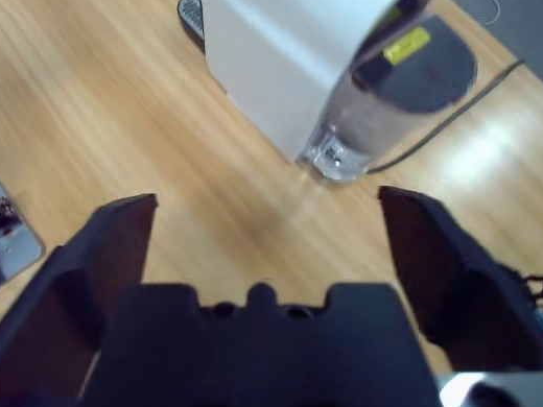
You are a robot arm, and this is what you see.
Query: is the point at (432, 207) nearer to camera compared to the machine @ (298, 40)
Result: yes
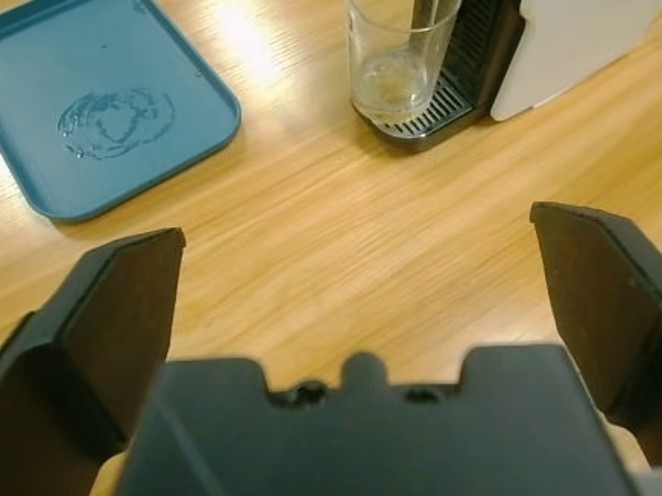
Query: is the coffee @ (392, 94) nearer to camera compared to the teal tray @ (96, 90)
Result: yes
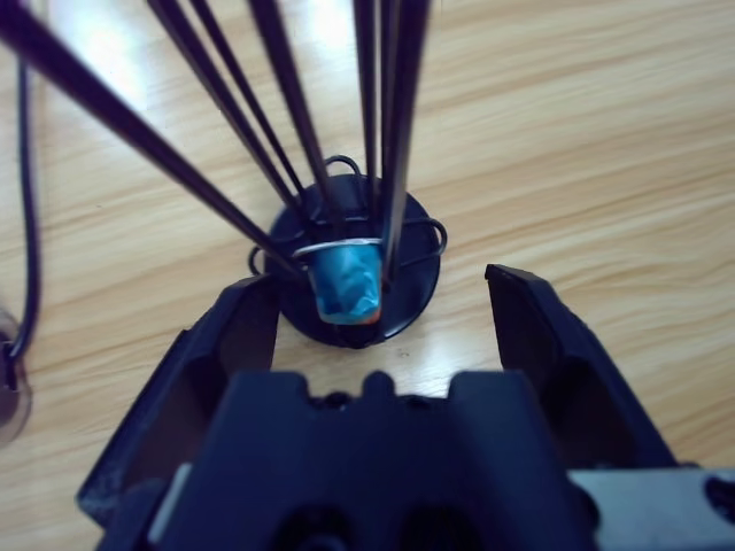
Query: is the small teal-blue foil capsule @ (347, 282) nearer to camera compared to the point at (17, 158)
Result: yes
